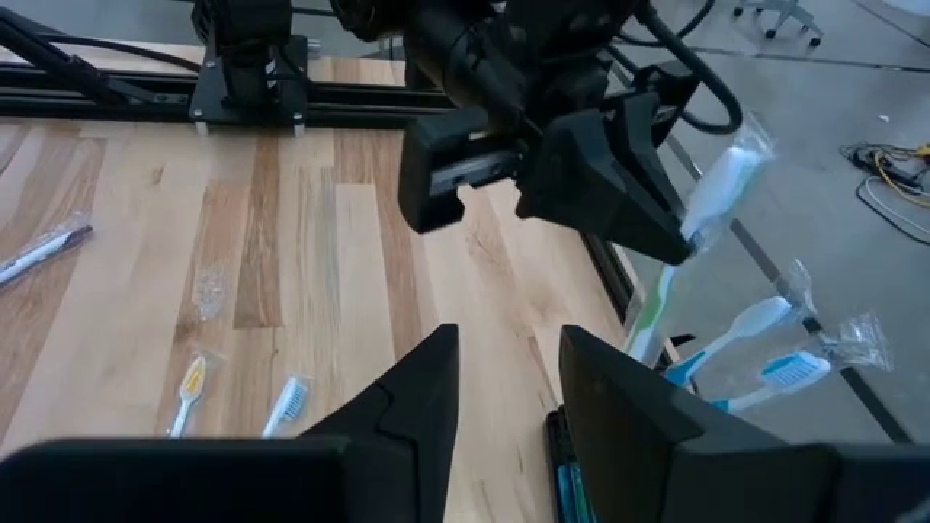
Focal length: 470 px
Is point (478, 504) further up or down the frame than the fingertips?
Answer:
down
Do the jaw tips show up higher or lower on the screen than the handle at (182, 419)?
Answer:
higher
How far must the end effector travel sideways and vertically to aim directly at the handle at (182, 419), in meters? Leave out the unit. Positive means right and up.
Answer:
(-0.214, -0.168)
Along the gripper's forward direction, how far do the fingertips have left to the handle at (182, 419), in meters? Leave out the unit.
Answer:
0.179
